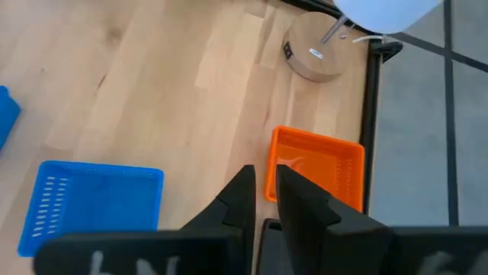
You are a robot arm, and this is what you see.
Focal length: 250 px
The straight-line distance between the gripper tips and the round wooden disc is 42.6 cm.
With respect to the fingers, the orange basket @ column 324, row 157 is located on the right.
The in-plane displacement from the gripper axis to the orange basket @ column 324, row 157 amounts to 13.5 cm to the right and 13.8 cm down.
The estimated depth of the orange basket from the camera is 45.1 cm.
